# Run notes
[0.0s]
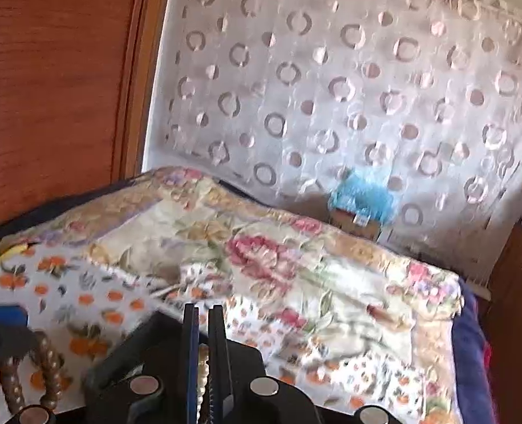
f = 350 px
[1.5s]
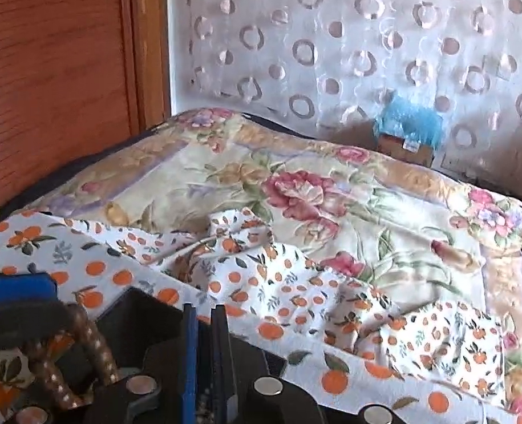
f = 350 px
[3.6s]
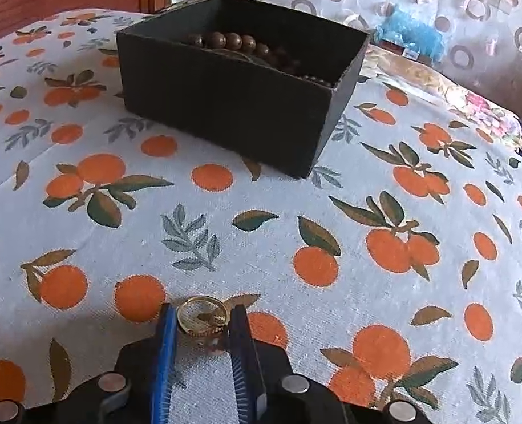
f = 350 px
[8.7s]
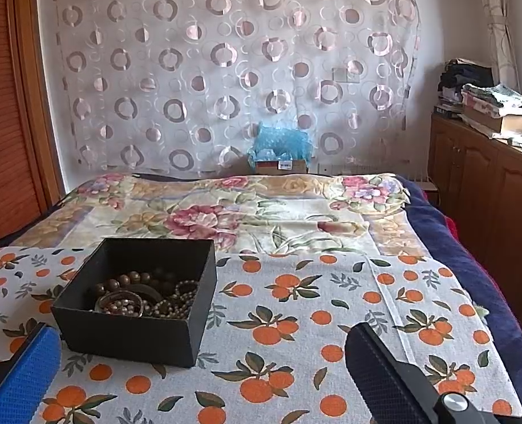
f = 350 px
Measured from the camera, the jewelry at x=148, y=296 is 0.34 m away.
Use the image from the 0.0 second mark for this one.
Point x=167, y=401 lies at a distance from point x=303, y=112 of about 2.05 m.
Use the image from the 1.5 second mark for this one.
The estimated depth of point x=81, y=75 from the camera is 0.95 m.
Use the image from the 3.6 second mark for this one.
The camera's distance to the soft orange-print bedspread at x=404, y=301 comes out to 0.15 m.
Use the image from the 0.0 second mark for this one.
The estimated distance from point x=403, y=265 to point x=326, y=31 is 1.32 m.
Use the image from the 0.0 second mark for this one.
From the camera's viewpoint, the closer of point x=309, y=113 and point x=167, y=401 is point x=167, y=401.
